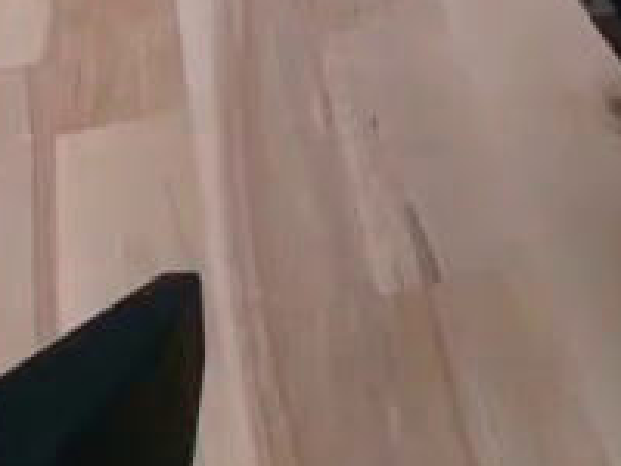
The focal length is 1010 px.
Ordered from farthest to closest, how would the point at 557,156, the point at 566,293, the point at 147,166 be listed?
the point at 147,166 > the point at 557,156 > the point at 566,293

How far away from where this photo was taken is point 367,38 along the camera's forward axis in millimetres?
329

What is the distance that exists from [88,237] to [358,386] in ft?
0.31

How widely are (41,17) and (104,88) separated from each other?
0.05 meters

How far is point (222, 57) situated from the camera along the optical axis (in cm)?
33.4

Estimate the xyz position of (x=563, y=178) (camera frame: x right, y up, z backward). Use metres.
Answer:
(0.074, 0.016, -0.288)

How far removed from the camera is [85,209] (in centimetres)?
30.8

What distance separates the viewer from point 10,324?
11.38 inches

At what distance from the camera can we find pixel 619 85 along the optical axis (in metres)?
0.30

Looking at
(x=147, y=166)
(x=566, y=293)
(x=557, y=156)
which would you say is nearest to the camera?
(x=566, y=293)

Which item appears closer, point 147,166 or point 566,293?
point 566,293

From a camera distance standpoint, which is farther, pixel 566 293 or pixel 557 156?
pixel 557 156

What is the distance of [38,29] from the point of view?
0.35 m

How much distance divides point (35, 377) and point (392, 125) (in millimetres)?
236

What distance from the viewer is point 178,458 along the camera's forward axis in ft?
0.32

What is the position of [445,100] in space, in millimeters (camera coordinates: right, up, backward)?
(42, 41, -310)

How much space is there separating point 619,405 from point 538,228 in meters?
0.06

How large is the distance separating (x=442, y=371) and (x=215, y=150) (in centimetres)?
10.2

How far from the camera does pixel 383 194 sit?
0.29m

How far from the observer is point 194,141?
1.038 feet

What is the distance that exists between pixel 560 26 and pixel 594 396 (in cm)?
12.8

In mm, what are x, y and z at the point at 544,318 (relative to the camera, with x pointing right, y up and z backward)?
(62, -22, -266)
